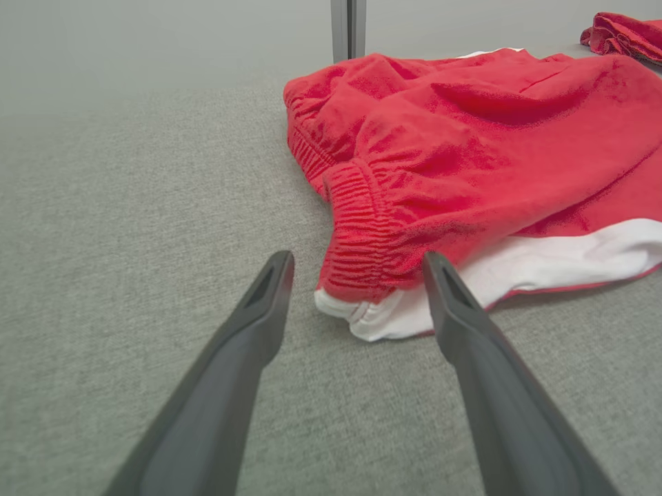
Q: How far does pixel (211, 103) lie from the point of view of this shot, in centimetres? A rough figure will do.
A: 28 cm
Q: Which is further off, pixel (185, 356) or the waistband at pixel (358, 235)?
A: Pixel (185, 356)
Q: What's the camera depth reading for pixel (196, 238), in centimetres? A rough figure will do.
A: 17 cm
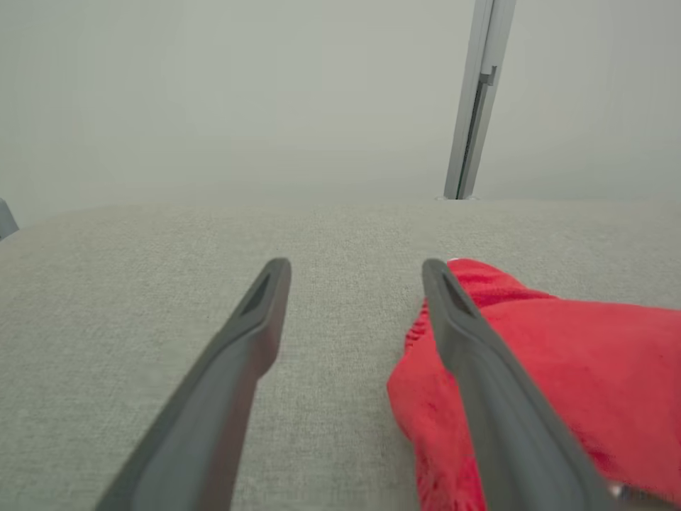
Q: How far does the garment at pixel (623, 368) lie from the point of view of this shot, in centimetres? A rough figure will do.
A: 15 cm
Q: Which is further off, pixel (319, 454) or pixel (346, 60)?
A: Pixel (346, 60)
Q: What's the camera depth reading for pixel (646, 169), in centimetres? A rough figure will do.
A: 72 cm
